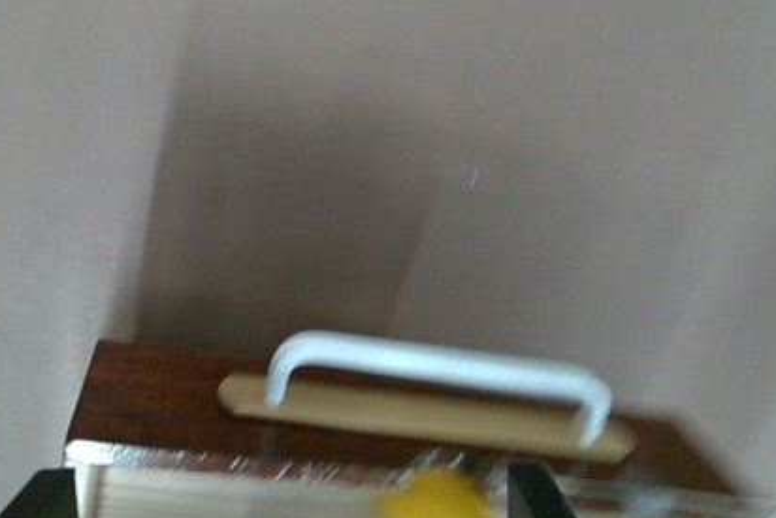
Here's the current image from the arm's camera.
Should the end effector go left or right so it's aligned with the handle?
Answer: right
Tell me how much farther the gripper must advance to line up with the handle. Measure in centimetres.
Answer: 18.0
